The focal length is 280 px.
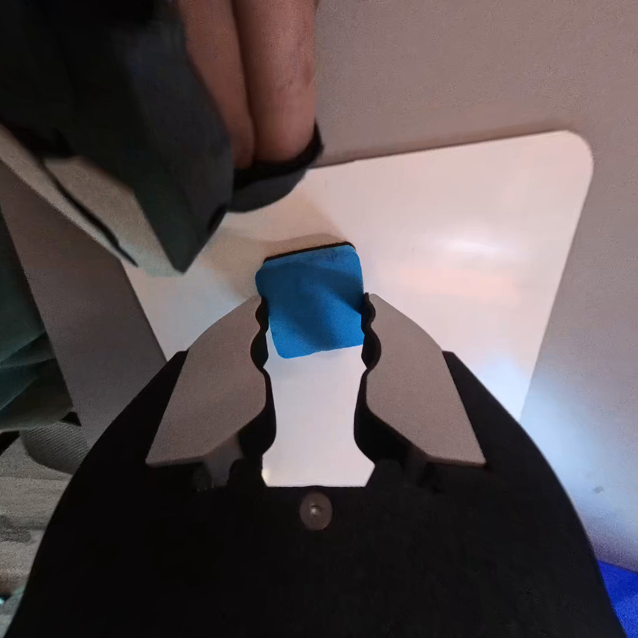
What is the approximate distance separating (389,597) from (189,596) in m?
0.029

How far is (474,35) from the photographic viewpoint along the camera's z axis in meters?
0.106

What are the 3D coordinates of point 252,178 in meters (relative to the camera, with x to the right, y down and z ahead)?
(-0.019, -0.039, 0.076)

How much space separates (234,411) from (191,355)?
0.029 metres

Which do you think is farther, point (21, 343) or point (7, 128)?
point (21, 343)

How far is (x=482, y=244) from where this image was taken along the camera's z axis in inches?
5.65

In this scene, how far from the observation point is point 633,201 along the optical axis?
136 mm

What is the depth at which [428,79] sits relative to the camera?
0.368 ft

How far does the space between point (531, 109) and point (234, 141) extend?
0.130 meters

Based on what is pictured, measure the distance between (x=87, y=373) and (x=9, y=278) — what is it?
2.64 inches

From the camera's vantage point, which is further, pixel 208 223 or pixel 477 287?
pixel 477 287

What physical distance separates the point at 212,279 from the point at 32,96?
0.115m

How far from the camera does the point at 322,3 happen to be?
0.101 meters

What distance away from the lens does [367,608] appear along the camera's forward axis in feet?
0.130

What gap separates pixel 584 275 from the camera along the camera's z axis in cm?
15.3

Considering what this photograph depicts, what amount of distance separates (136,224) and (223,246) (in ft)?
0.247

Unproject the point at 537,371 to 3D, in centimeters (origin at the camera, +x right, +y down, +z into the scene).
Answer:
(14.2, 3.4, 18.4)

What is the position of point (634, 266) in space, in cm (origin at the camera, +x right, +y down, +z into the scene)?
(16.9, -2.8, 15.2)

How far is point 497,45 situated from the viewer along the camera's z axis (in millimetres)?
108

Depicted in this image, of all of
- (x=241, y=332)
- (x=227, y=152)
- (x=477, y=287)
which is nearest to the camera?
(x=227, y=152)

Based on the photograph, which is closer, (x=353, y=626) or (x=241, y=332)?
(x=353, y=626)

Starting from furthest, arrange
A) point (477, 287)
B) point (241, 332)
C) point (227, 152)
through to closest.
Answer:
point (477, 287) → point (241, 332) → point (227, 152)

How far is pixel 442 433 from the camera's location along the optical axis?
0.067 m
